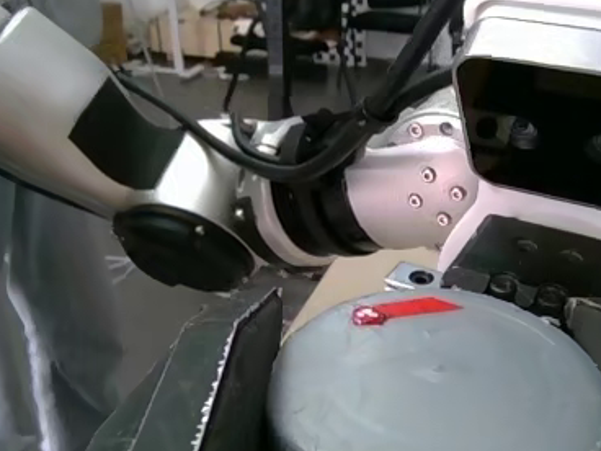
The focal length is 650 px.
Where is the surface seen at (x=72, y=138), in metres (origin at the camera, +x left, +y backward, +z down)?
(0.094, -0.283, -0.036)

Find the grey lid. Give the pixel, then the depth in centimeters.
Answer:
[436, 417], 7.5 centimeters

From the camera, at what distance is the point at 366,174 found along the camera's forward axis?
25.0 centimetres

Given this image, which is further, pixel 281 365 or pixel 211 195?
pixel 211 195

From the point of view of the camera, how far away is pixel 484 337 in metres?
0.09

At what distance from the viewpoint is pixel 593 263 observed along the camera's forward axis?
13.0cm

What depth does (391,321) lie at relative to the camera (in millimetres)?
93

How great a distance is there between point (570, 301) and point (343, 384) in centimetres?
5.1

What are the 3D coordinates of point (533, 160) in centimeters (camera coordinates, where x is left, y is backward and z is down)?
(-4.7, -12.7, -1.3)

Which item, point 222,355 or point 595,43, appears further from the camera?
point 595,43

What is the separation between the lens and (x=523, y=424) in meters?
0.07

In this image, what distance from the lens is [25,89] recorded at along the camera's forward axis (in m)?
0.27

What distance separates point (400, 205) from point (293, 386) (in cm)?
17.0

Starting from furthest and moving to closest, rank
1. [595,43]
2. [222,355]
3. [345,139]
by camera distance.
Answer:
1. [345,139]
2. [595,43]
3. [222,355]

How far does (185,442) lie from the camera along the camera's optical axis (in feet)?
0.21

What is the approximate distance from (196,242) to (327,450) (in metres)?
0.22

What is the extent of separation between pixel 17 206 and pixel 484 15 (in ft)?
3.09

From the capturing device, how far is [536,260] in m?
0.13
